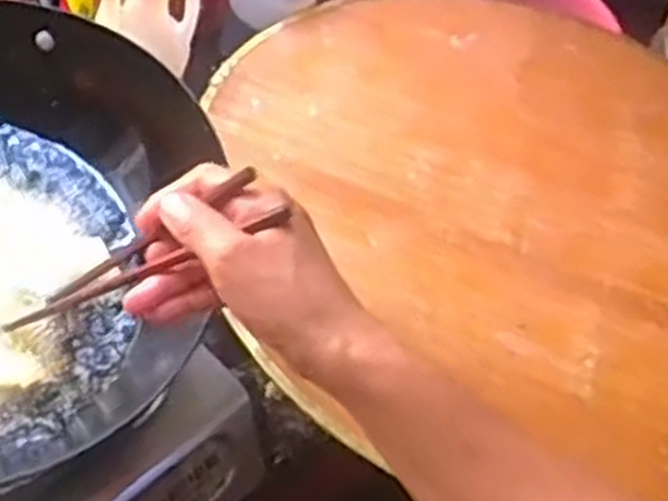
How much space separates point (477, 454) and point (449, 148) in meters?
0.461

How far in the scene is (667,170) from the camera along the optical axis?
2.966 ft

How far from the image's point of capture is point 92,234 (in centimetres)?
62.8

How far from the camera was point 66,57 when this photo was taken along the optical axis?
25.36 inches

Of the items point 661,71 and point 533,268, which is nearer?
point 533,268

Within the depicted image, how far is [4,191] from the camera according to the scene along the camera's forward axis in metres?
0.628

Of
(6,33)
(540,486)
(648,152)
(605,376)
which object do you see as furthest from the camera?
(648,152)

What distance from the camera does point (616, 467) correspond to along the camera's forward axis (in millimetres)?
714

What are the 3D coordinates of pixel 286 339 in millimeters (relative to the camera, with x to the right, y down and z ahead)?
(-25, 42, 441)

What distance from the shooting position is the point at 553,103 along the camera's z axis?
0.915 meters

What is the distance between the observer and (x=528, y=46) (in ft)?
3.131

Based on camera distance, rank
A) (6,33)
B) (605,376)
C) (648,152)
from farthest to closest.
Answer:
1. (648,152)
2. (605,376)
3. (6,33)

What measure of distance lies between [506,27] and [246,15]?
0.827ft

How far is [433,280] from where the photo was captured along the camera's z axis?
2.506ft

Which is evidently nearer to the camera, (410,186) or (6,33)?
(6,33)

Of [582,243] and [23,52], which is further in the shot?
[582,243]

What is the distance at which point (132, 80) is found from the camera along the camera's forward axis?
635 mm

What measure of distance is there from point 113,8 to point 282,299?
426 mm

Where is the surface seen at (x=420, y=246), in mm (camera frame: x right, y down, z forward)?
(62, -3, 782)

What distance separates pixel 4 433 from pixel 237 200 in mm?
206

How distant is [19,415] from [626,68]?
675 millimetres

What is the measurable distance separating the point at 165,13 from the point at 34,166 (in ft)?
0.661

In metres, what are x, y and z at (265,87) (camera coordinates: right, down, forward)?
(-0.067, -0.146, 0.845)
